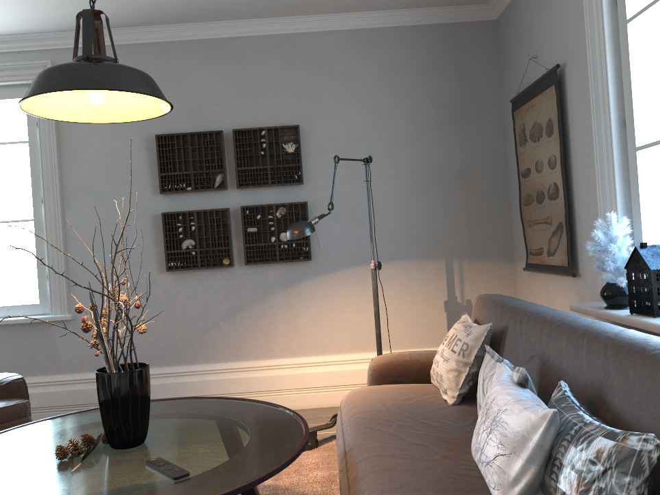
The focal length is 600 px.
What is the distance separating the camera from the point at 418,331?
4.29 m

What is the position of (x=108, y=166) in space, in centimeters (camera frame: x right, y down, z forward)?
(-156, -57, 426)

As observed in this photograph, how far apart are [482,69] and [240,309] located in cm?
242

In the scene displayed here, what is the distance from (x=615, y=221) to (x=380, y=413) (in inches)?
54.6

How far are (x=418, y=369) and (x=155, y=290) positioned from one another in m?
2.11

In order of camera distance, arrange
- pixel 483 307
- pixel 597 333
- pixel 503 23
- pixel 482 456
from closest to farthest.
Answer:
pixel 482 456
pixel 597 333
pixel 483 307
pixel 503 23

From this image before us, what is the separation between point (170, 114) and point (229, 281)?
1.25m

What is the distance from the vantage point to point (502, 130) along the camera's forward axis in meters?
4.30

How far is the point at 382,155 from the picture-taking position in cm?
429

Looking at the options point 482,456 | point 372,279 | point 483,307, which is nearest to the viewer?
point 482,456

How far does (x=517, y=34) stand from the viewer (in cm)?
389

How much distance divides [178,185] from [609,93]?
276 centimetres

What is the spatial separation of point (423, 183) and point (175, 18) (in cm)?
204

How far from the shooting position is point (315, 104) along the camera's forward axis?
14.0 ft

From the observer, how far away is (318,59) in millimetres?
4276

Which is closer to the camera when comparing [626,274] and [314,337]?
[626,274]

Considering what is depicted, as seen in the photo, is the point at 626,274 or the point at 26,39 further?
the point at 26,39

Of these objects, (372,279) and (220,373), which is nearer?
(372,279)

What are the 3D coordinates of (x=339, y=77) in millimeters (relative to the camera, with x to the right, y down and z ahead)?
(70, -1207, 4277)

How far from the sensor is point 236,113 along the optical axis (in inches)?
168

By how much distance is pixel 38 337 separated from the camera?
426cm

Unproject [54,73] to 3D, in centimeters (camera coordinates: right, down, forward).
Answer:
(-87, -55, 189)

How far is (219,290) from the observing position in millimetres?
4274
